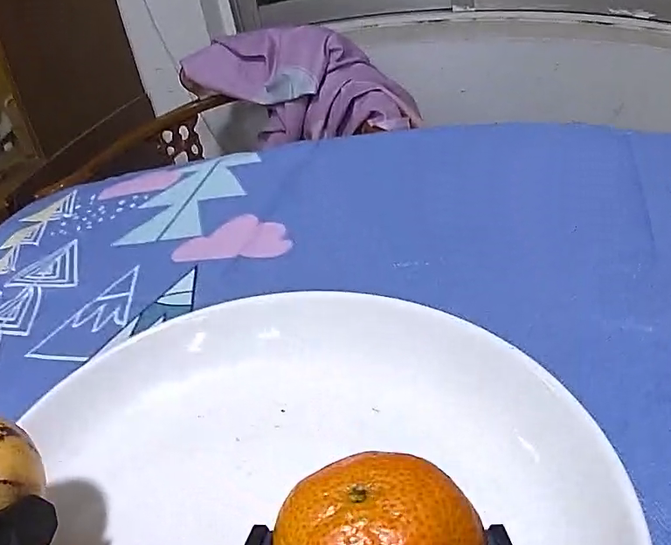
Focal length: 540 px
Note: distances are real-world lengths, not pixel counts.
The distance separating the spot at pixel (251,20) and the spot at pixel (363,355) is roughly 133.0 cm.
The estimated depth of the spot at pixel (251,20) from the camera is 131.3 cm.
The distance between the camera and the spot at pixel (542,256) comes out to 28.1 cm.
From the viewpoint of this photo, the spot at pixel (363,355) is 21.7 cm away.
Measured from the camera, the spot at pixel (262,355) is 23.1 cm away.
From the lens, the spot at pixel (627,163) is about 35.1 cm away.
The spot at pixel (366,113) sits 80.5 cm from the camera.
